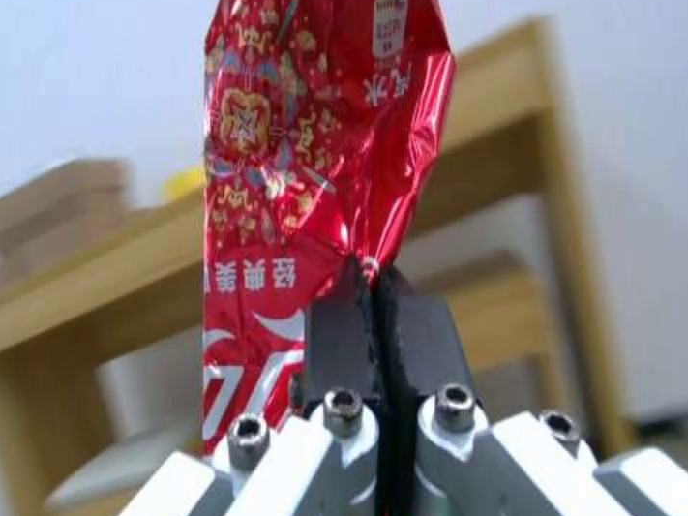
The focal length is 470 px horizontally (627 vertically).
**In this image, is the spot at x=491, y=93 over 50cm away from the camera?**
yes

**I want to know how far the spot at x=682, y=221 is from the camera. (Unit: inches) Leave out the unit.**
43.2

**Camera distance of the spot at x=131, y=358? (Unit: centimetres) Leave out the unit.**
147.7

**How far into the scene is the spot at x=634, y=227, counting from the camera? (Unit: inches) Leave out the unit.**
44.0

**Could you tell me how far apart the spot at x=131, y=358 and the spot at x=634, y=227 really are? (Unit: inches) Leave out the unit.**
56.3

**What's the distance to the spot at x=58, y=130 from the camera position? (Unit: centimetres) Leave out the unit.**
147.0

